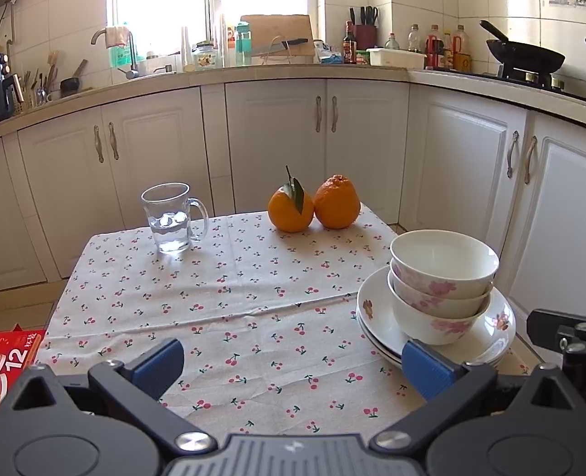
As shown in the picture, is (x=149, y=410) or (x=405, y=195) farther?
(x=405, y=195)

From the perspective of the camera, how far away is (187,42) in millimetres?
1348

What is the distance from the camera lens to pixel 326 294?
1.429 ft

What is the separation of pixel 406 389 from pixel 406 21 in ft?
5.47

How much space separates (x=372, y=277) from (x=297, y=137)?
3.249ft

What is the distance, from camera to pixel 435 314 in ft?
0.92

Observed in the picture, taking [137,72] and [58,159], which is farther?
[137,72]

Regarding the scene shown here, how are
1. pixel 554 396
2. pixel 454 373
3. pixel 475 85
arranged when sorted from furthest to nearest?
pixel 475 85
pixel 454 373
pixel 554 396

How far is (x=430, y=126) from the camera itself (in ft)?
3.98

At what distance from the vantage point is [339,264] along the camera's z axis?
49.9 centimetres

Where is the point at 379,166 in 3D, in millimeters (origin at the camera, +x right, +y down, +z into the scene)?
(377, -315, 1425)

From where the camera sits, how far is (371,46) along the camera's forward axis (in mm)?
1515

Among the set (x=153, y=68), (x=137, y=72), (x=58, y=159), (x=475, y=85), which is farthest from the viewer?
(x=153, y=68)

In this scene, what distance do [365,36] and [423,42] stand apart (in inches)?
11.76

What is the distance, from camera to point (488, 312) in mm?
340

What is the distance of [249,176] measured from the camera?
129.8cm

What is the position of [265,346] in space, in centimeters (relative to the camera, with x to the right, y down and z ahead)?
(-3.0, 11.7, 35.2)

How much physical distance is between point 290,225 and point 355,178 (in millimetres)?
930

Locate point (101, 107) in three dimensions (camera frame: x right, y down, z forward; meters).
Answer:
(-0.679, -0.480, 1.011)

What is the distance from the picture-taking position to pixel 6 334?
0.37 meters

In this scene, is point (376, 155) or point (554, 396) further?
point (376, 155)

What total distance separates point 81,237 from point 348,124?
117.8 cm

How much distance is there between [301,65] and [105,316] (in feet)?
3.47
